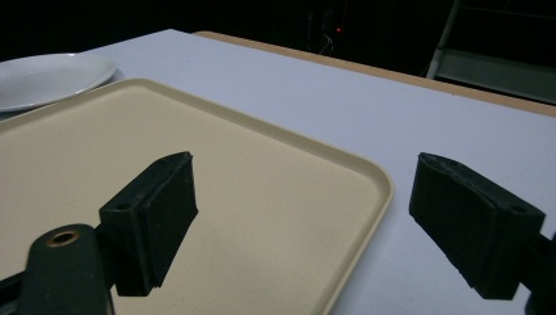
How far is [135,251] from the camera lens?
0.064 m

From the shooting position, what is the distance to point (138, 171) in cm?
25.3

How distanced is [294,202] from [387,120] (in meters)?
0.175

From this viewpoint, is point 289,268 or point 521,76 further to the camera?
point 521,76

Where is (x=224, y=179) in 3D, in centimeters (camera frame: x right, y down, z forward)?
(-4.5, 1.9, 24.6)

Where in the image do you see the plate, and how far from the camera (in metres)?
(45, 75), 0.429 metres

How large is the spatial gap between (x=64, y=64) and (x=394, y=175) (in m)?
0.527

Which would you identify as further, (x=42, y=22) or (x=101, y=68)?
(x=42, y=22)

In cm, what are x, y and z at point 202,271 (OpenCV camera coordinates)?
(-4.7, 7.1, 17.8)

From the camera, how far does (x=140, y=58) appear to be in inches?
19.29

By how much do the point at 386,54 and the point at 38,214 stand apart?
5.528ft

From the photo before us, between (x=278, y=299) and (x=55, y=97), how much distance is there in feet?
1.307

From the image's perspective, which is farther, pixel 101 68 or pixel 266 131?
pixel 101 68

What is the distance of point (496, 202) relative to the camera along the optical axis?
0.070 m

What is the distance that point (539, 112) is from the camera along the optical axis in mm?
384

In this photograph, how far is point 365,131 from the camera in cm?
31.0

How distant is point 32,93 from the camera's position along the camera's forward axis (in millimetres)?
383

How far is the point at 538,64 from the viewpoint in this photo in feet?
4.108
